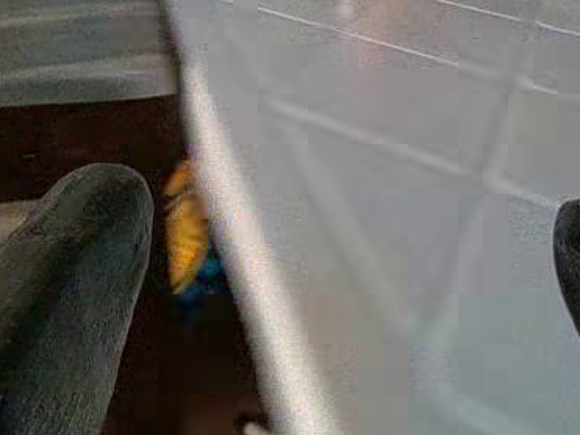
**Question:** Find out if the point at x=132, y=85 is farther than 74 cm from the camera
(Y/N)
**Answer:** N

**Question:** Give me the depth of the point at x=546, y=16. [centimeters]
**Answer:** 41.8

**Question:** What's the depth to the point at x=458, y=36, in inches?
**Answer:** 14.8

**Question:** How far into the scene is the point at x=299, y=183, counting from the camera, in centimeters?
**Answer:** 24.1

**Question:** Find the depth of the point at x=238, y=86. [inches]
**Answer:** 12.1

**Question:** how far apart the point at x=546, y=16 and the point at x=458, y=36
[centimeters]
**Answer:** 8.8

